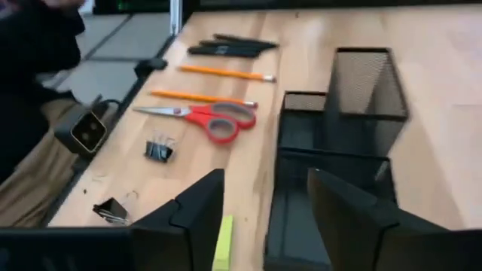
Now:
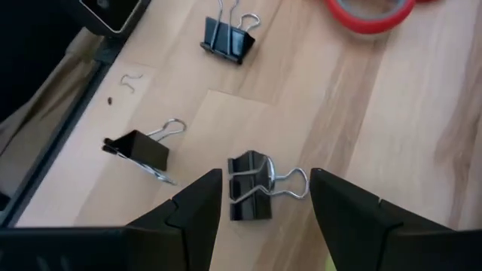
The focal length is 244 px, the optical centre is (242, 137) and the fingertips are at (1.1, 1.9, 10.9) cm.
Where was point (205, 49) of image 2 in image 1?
[146, 156]
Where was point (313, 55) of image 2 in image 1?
[201, 155]
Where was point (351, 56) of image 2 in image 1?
[218, 153]
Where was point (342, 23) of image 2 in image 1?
[211, 140]
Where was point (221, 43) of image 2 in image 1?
[155, 153]
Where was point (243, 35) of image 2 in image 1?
[166, 148]
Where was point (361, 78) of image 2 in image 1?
[222, 163]
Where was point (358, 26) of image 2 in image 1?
[217, 141]
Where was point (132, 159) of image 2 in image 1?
[111, 212]
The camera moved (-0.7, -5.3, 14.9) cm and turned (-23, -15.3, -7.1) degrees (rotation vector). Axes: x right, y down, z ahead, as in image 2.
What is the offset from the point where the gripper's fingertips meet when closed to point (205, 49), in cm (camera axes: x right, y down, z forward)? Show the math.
In image 1: (146, 156)
Lens distortion: small
Corrected for the turn = (146, 156) rotated by (23, 15.3, 7.1) degrees = (217, 49)
Shift in x = 217 - 205 = 12 px
Pixels from centre = 217 - 242 = -25 px
Depth = (focal length · move right - pixels from centre · move ahead) / shift = (244 · (-0.7) - (-25) · 14.9) / 12 = (-170.8 - (-372.5)) / 12 = 201.7 / 12 = 16.8 cm
Right of the camera = (x - centre x) · depth / focal length = (205 - 242) · 16.8 / 244 = -2.5 cm
Down from the camera = (y - centre y) · depth / focal length = (49 - 137) · 16.8 / 244 = -6.1 cm
From the fingertips = (right, down, depth) - fingertips = (-2.5, -6.1, 16.8) - (1.1, 1.9, 10.9) = (-3.6, -8.0, 5.9) cm
If I closed now, would that point be between the fingertips? no
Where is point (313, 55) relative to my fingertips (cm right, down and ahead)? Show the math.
In image 1: (201, 155)
Lens distortion: small
Corrected for the turn = (201, 155) rotated by (23, 15.3, 7.1) degrees = (271, 53)
Shift in x = 271 - 313 = -42 px
Pixels from centre = 271 - 242 = 29 px
Depth = (focal length · move right - pixels from centre · move ahead) / shift = (244 · (-0.7) - 29 · 14.9) / (-42) = (-170.8 - 432.1) / (-42) = -602.9 / (-42) = 14.4 cm
Right of the camera = (x - centre x) · depth / focal length = (313 - 242) · 14.4 / 244 = 4.2 cm
Down from the camera = (y - centre y) · depth / focal length = (55 - 137) · 14.4 / 244 = -4.8 cm
From the fingertips = (right, down, depth) - fingertips = (4.2, -4.8, 14.4) - (1.1, 1.9, 10.9) = (3.1, -6.7, 3.5) cm
If I closed now, would that point be between the fingertips? no
